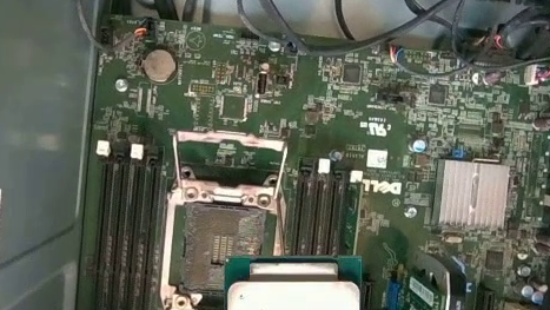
Q1. Does a 0.069 m opening suffice to grasp the silver heatsink across its width? (yes/no)
A1. yes

Q2. What is the true 3D distance from the green motherboard at pixel (245, 101) to the silver heatsink at pixel (471, 195)?
A2. about 0.160 m

